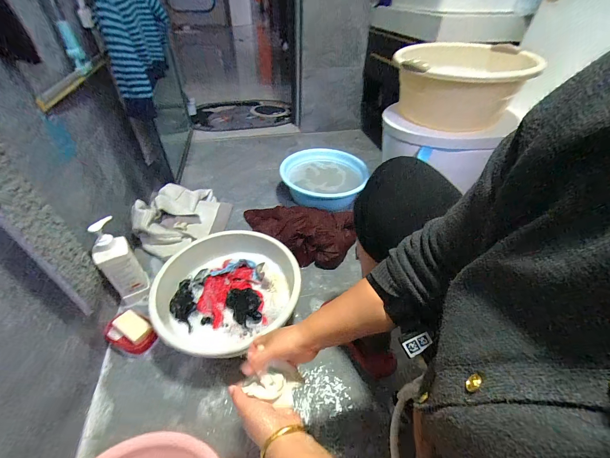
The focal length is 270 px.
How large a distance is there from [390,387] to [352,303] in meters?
0.406

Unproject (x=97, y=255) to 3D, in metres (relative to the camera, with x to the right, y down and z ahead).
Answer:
(-0.548, 0.069, 0.715)

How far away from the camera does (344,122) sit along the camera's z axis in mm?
1890

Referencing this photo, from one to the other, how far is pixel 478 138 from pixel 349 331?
2.363 feet

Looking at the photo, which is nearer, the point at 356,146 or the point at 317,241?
the point at 317,241

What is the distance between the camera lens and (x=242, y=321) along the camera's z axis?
2.458 ft

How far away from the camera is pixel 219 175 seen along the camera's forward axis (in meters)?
1.382

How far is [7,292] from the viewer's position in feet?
1.572

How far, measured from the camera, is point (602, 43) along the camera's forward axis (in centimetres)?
81.7

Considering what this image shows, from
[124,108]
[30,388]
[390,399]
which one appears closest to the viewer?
[30,388]

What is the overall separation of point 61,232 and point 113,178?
0.399 metres

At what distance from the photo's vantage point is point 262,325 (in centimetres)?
74.5

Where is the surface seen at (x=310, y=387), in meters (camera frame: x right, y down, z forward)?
(0.015, 0.392, 0.670)

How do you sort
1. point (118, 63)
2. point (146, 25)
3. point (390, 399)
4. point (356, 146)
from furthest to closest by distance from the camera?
point (356, 146) → point (146, 25) → point (118, 63) → point (390, 399)

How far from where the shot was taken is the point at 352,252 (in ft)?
3.302

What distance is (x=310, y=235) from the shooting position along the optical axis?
0.938 metres

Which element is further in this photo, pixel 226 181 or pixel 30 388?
pixel 226 181

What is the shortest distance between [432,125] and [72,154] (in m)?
1.001

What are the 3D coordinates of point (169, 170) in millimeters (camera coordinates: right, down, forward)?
(-614, -267, 1234)

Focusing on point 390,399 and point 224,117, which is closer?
point 390,399

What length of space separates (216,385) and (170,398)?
112mm

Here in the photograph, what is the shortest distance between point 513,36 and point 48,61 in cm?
156.7

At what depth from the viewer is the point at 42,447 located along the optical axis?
496 millimetres
